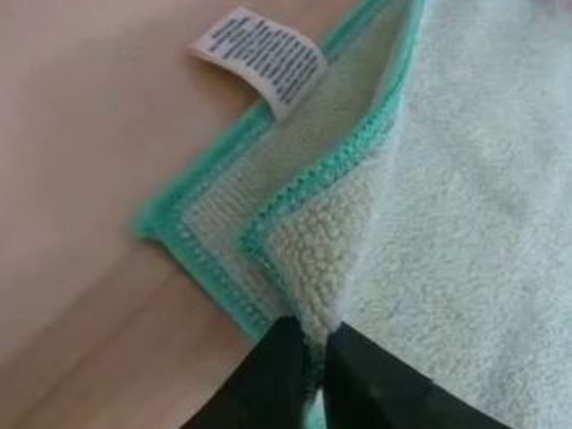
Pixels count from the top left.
1. Shift the hand to face the light green towel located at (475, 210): how much over and up or down (millimeters)? No need to be exact.
Right 50 mm, up 12 mm
2. In this image, how far are the gripper's fingertips from the small white tag (millimeters)? No need to be exact.
About 73 mm
3. What forward distance along the gripper's axis separates the fingertips from the light green towel (millimeters)? No need to be exact.
About 55 mm
